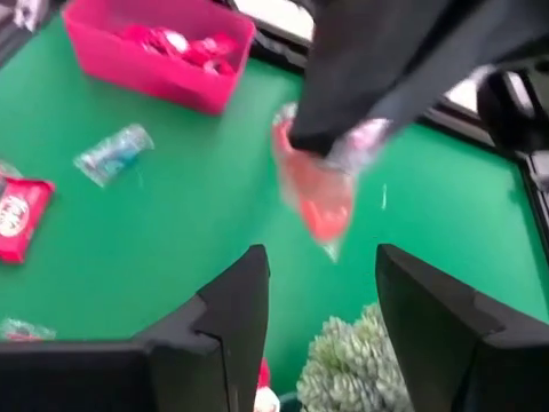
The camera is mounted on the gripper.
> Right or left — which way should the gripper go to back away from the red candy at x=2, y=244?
right
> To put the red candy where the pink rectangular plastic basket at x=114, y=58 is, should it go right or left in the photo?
right
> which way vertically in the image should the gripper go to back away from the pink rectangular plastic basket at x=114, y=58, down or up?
down
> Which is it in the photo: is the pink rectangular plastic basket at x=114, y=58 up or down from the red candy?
up
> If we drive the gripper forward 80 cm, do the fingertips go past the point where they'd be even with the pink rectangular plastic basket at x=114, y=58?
yes
